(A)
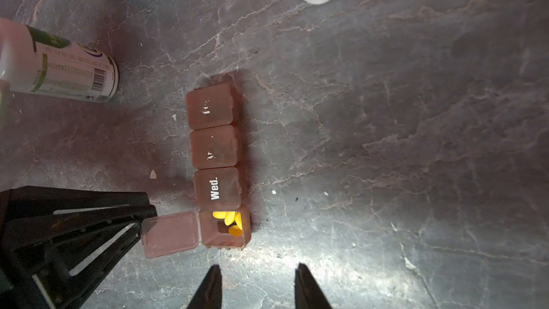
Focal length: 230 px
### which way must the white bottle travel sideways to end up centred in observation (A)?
right

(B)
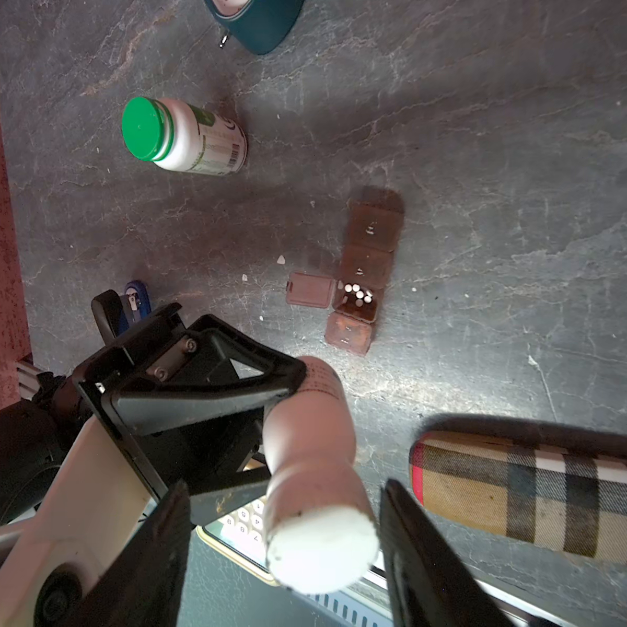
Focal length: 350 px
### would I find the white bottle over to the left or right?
left

